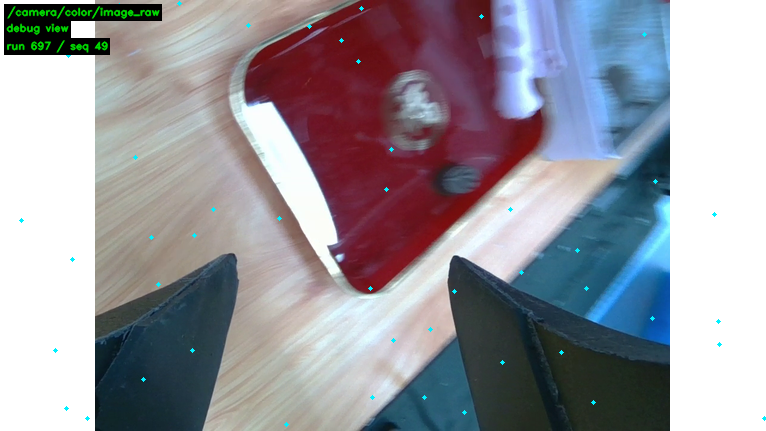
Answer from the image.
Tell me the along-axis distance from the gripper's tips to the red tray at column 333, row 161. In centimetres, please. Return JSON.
{"value_cm": 10.7}
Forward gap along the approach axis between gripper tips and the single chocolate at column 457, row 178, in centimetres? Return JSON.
{"value_cm": 12.9}
